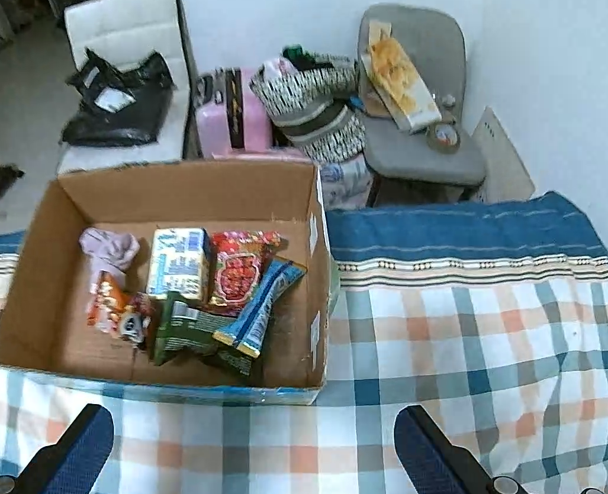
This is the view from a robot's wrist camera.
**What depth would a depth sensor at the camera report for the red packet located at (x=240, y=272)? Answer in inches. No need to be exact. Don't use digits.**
Sixteen inches

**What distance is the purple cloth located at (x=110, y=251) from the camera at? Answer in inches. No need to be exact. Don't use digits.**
Fifteen inches

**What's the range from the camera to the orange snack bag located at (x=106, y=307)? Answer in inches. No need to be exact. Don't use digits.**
Thirteen inches

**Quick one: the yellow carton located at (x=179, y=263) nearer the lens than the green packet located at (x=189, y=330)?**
Nope

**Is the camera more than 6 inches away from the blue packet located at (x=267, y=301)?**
Yep

